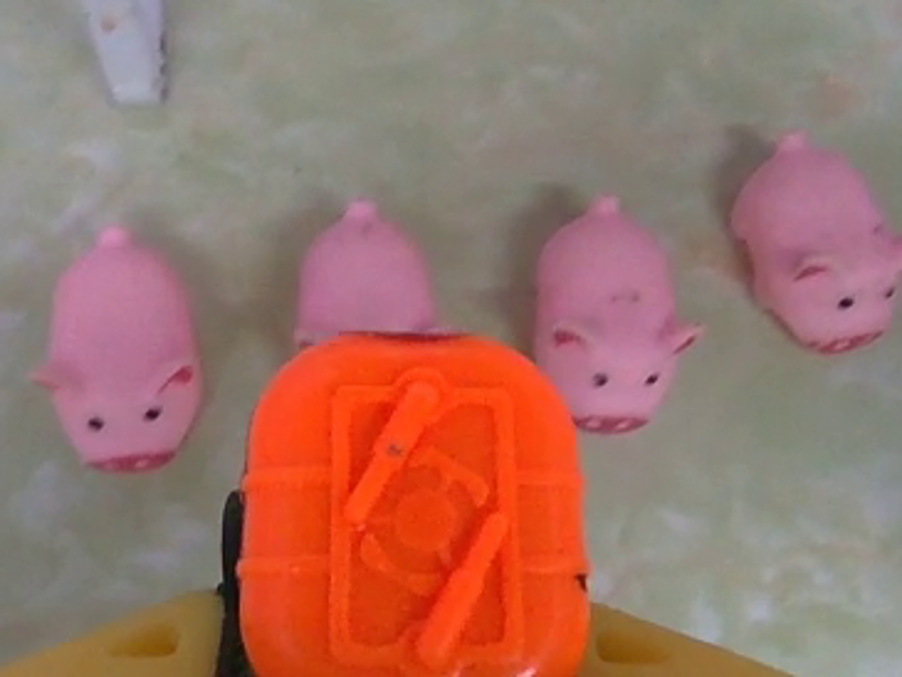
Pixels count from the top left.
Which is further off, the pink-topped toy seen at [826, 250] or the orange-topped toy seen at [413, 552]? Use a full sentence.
Of the pair the pink-topped toy seen at [826, 250] and the orange-topped toy seen at [413, 552], the one farther out is the pink-topped toy.

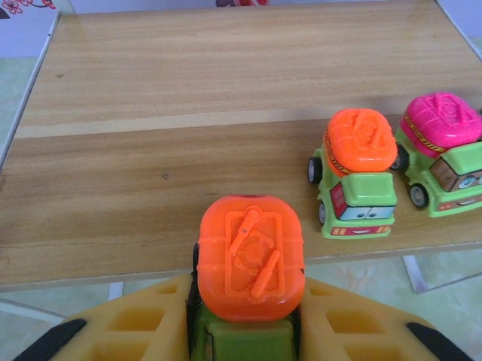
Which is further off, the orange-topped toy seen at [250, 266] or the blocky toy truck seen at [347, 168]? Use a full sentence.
Of the pair the orange-topped toy seen at [250, 266] and the blocky toy truck seen at [347, 168], the one farther out is the blocky toy truck.

